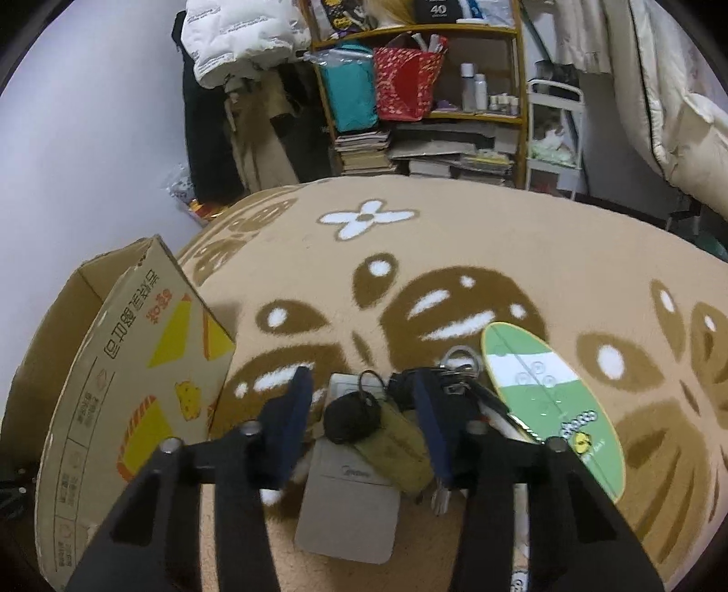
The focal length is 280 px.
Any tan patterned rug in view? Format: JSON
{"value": true}
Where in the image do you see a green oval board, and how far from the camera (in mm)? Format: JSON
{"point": [551, 401], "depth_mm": 128}
